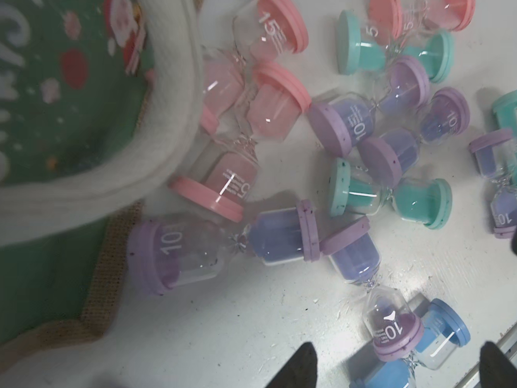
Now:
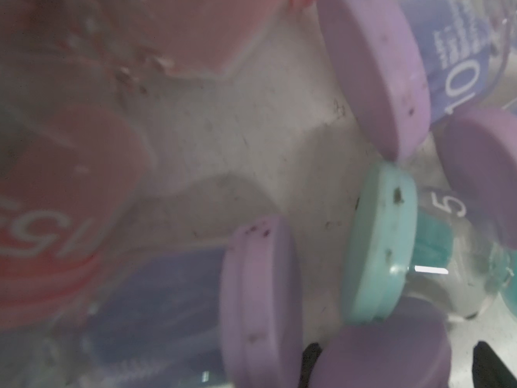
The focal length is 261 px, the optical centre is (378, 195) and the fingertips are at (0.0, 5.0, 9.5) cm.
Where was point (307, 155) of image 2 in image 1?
[312, 162]
